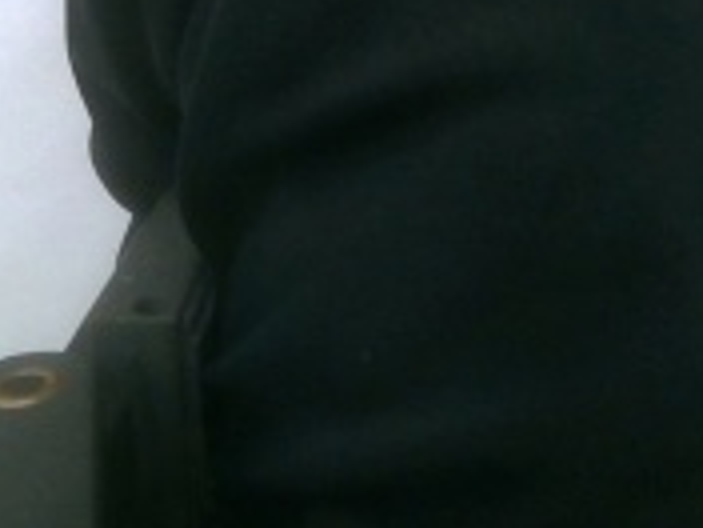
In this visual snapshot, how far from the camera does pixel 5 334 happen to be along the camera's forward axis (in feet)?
0.502

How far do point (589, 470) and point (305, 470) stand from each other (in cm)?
2.3

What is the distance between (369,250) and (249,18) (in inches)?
0.93

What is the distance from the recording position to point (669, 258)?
0.232ft

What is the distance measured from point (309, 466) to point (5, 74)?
135 millimetres

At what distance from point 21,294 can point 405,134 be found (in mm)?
105

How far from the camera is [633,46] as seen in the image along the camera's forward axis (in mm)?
73

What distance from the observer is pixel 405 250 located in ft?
0.236

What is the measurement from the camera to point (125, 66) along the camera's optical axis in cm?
9.4

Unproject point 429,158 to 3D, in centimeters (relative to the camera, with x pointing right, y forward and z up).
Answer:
(0.7, 7.2, 0.9)

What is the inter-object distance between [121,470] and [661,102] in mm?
54

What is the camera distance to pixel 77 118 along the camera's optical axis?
6.76 inches

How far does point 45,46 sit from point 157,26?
0.105 m

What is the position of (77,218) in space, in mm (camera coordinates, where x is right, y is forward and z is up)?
(-51, 162, 9)

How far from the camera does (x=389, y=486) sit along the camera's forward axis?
0.232 feet

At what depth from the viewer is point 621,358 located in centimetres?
6.9

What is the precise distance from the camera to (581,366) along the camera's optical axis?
0.227ft

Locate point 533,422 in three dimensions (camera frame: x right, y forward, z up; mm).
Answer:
(14, 69, -12)
